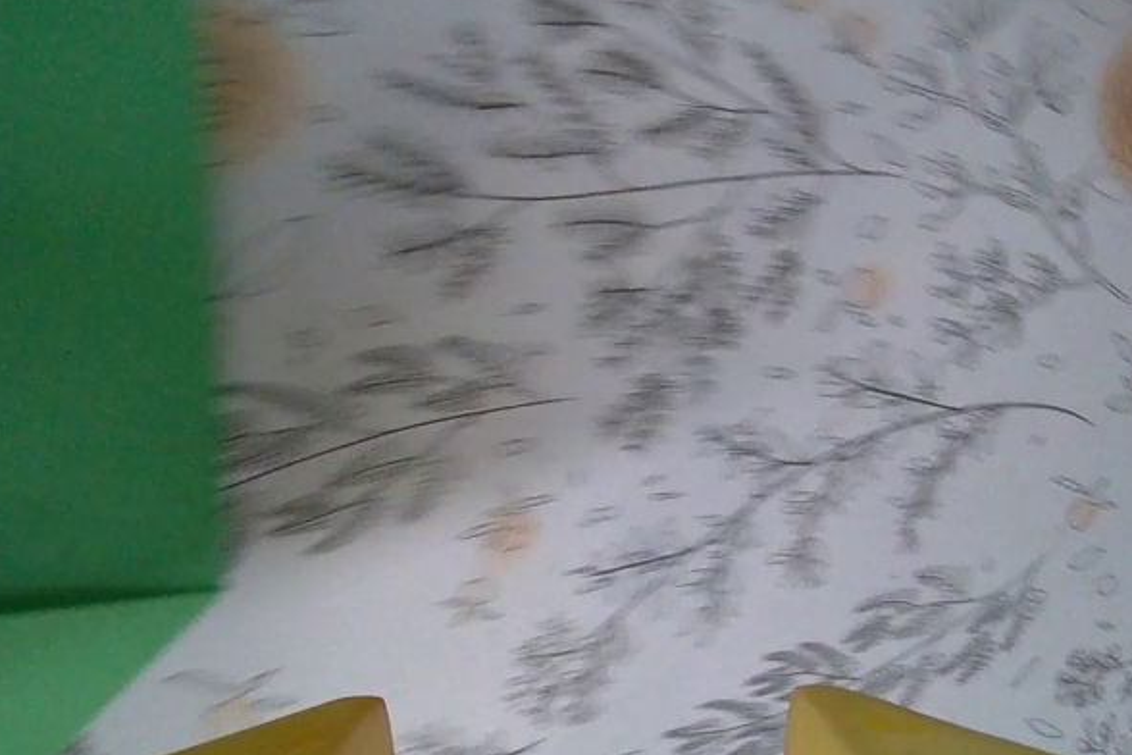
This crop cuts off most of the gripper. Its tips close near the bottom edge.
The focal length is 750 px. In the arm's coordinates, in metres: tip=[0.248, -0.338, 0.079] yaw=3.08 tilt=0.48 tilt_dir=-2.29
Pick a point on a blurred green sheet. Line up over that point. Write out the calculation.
Blurred green sheet: pixel (70, 318)
Where the gripper would land: (492, 599)
Offset right in the image ≈ -0.073 m
Offset up in the image ≈ 0.056 m
Image right, in the arm's axes = (cos(yaw), sin(yaw)) = (cos(3.08), sin(3.08)) = (-0.998, 0.062)
Image up, in the arm's axes = (-sin(yaw), cos(yaw)) = (-0.062, -0.998)
Move = offset right · image right + offset up · image up = -0.073 · (-0.998, 0.062) + 0.056 · (-0.062, -0.998) = (0.069, -0.060) m
Target = tip + move = (0.248, -0.338) + (0.069, -0.060) = (0.317, -0.398) m
Length of the move = √(0.069² + (-0.060)²) = 0.091 m
Lined up already (within 0.02 m)? 0.091 ≥ 0.02, so no
